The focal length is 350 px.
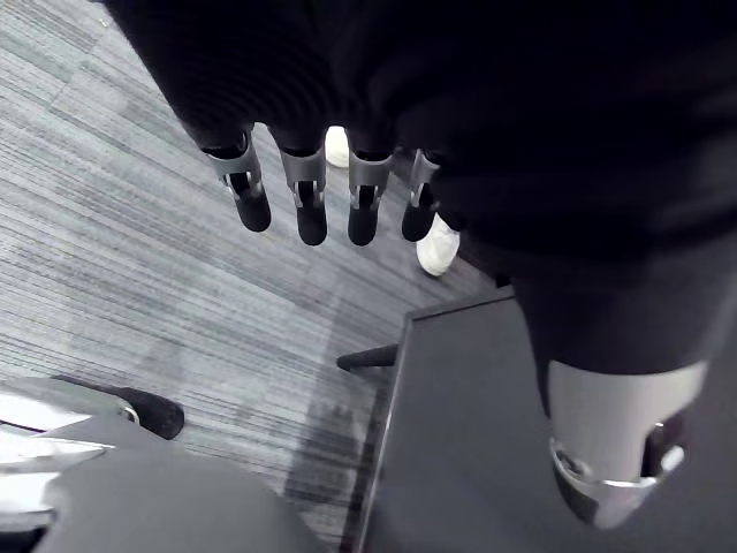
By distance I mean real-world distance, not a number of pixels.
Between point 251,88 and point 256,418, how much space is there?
0.631 m

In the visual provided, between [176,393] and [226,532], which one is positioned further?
[176,393]

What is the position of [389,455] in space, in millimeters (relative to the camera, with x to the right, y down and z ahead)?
(13, 198, 413)

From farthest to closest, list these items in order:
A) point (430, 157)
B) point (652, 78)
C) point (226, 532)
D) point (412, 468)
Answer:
point (412, 468) → point (226, 532) → point (430, 157) → point (652, 78)

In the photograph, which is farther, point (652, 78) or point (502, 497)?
point (502, 497)

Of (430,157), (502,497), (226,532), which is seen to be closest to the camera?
(430,157)

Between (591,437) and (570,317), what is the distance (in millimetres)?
29

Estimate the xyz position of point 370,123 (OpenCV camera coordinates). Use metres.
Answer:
(-0.002, -0.034, 0.071)

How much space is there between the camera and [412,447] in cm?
38.8

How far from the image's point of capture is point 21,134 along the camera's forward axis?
49.9cm

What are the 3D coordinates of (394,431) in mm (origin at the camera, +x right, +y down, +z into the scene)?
(19, 175, 425)

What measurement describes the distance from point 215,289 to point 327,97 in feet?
1.997

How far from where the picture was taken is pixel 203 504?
0.413 feet

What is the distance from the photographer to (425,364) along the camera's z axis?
42.9 centimetres

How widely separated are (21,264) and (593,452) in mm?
682

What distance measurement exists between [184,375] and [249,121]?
0.587 meters

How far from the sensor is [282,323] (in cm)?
66.0

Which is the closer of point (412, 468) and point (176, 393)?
point (412, 468)

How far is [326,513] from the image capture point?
0.644 metres

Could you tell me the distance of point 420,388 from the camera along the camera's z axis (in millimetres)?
417

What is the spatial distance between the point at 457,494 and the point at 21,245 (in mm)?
647

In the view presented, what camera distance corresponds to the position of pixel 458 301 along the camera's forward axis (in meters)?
0.425

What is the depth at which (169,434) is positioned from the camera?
51.4 cm
